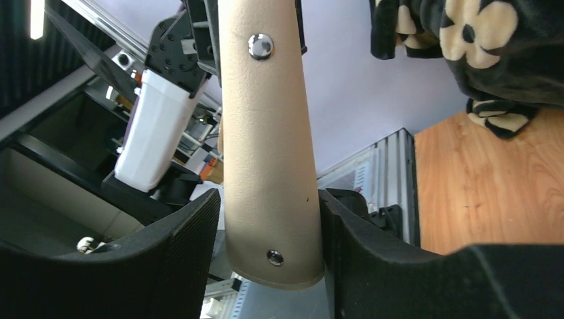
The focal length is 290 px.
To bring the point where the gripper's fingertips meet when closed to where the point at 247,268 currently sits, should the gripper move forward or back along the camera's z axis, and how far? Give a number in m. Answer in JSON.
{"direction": "back", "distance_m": 0.040}

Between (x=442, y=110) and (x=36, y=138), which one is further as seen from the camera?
(x=36, y=138)

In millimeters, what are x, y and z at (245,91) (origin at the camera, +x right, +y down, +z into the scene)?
(-13, -25, 106)

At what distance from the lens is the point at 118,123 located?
430.5cm

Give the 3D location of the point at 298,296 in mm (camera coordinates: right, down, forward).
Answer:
(40, 280, 574)

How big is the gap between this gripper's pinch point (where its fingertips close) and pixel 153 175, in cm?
27.2

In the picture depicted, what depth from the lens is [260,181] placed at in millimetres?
106

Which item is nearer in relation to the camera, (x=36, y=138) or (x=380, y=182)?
(x=380, y=182)

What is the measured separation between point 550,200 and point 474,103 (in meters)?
0.195

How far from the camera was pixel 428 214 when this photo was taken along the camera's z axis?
0.449 m

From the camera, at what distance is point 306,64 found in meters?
0.593

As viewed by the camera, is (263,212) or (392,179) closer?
(263,212)

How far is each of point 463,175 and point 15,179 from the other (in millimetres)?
4832

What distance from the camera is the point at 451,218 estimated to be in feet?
1.358

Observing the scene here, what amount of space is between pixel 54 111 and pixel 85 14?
4.015 meters

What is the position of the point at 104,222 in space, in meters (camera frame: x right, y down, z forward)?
(-2.416, 0.893, 3.930)

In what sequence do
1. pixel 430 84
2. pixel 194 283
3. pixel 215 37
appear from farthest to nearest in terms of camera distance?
1. pixel 430 84
2. pixel 215 37
3. pixel 194 283

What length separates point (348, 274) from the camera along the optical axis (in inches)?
3.32

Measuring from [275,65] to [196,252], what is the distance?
0.077 meters

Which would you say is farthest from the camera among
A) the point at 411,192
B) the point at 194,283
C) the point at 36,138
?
the point at 36,138

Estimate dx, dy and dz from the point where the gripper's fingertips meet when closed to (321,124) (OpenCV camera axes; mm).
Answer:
(108, -100, 542)

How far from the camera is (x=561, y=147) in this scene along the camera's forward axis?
35.7 cm

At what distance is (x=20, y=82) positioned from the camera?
10.214 feet

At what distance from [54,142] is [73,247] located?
4.792ft

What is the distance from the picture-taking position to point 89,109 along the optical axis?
13.620ft

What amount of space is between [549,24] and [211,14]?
307 millimetres

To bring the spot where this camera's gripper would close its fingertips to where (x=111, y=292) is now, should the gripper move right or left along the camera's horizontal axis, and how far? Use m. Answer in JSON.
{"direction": "left", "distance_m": 0.027}
